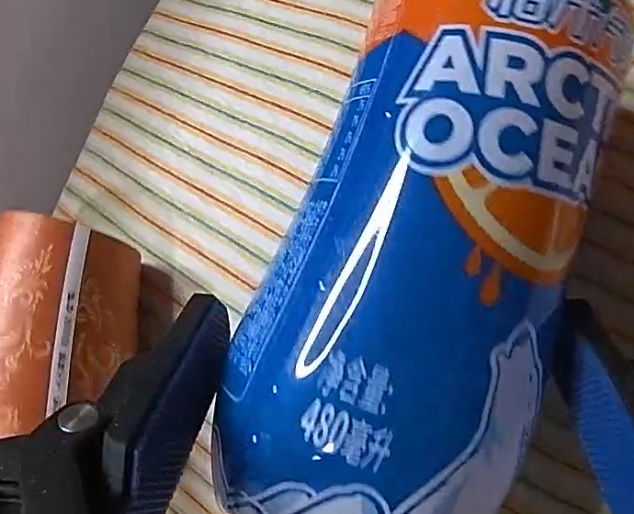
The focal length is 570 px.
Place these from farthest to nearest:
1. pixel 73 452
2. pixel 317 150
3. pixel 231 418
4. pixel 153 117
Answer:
pixel 153 117, pixel 317 150, pixel 231 418, pixel 73 452

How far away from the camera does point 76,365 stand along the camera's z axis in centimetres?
14.5

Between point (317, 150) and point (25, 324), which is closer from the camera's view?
point (25, 324)

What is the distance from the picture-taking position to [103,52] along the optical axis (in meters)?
0.25

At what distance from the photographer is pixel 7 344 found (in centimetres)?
13.9

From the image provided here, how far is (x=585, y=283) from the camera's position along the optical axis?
133 mm

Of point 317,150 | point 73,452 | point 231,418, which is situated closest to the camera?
point 73,452

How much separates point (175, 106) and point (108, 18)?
8.6cm

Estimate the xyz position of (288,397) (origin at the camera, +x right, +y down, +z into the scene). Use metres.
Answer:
(-0.005, 0.023, 0.089)

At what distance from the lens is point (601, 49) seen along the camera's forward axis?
90mm

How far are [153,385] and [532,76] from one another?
0.267 feet

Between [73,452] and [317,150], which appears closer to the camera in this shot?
[73,452]

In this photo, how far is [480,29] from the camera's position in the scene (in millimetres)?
89

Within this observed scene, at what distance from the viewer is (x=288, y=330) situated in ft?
0.30

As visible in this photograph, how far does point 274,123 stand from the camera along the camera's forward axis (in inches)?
7.10

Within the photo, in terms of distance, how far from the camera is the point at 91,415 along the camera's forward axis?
8.2 centimetres

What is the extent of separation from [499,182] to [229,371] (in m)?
0.06

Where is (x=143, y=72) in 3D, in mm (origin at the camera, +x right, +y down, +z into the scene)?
(-71, -71, 213)

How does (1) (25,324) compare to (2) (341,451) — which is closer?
(2) (341,451)

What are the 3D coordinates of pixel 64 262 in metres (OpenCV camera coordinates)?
(-0.072, 0.004, 0.151)

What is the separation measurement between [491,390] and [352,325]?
2.4 cm

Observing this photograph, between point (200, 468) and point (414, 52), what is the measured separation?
142 millimetres

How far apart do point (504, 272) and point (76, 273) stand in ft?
0.39
